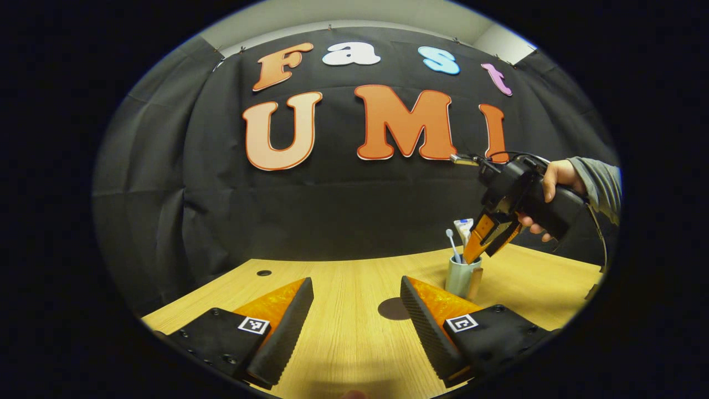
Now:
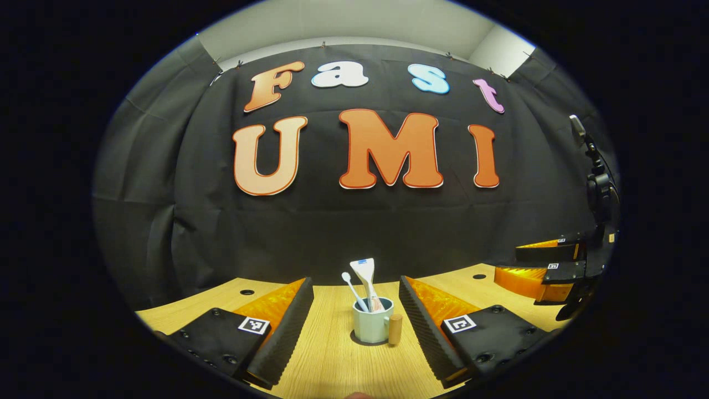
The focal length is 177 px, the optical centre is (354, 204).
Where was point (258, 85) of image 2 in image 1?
[266, 66]
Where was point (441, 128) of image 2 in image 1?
[453, 105]
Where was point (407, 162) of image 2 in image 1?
[423, 135]
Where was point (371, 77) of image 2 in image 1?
[383, 57]
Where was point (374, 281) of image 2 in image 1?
[393, 254]
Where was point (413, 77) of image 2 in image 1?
[424, 58]
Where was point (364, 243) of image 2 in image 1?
[383, 214]
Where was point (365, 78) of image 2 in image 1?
[377, 57]
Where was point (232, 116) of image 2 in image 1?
[240, 96]
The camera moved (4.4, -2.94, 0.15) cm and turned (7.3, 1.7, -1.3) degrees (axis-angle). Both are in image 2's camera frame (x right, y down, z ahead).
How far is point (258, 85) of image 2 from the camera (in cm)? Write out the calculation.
In image 1: (266, 66)
Lens distortion: too large to triangulate
Estimated depth ~ 53.0 cm
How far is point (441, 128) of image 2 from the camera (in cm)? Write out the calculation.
In image 1: (453, 105)
Lens distortion: too large to triangulate
Estimated depth ~ 57.3 cm
